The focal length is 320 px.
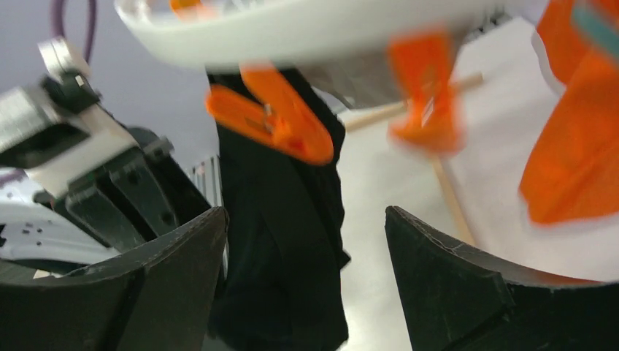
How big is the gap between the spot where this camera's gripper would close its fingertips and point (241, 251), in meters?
0.09

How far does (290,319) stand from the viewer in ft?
0.70

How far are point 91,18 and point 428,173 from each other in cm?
62.1

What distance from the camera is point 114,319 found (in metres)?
0.06

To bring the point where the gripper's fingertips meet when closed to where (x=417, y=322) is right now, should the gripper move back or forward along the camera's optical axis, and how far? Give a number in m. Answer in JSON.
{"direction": "back", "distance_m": 0.043}

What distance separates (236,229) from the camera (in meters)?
0.22

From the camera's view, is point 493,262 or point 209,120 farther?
point 209,120

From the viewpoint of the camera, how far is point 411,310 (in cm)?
11.4

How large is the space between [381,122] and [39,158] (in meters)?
0.56

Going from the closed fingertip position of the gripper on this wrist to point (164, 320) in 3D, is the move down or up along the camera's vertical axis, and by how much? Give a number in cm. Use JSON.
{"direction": "down", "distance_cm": 2.3}

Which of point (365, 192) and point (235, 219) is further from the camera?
point (365, 192)

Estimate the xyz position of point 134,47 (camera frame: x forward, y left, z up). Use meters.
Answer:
(0.568, 0.314, 0.235)

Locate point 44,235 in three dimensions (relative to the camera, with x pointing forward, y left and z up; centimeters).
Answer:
(43.4, 36.5, -8.2)

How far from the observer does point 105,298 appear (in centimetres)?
6.1

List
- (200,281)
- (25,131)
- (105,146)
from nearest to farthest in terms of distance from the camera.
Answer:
1. (200,281)
2. (25,131)
3. (105,146)

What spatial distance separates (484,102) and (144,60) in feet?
2.08

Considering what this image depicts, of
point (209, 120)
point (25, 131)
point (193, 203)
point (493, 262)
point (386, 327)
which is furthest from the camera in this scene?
point (209, 120)

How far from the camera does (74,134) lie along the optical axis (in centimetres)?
18.1

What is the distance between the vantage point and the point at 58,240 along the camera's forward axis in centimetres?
44.1

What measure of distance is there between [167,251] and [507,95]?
630mm

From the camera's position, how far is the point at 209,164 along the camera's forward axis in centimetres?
81.4

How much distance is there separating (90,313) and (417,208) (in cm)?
51.7

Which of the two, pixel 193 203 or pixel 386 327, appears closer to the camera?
pixel 193 203

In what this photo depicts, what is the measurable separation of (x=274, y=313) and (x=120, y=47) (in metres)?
0.57

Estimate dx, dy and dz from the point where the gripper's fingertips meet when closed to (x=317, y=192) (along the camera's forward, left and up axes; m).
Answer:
(0.081, -0.009, 0.005)

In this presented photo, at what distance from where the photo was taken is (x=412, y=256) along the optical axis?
0.363 ft

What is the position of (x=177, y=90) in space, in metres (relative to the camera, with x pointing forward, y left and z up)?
(0.655, 0.271, 0.180)
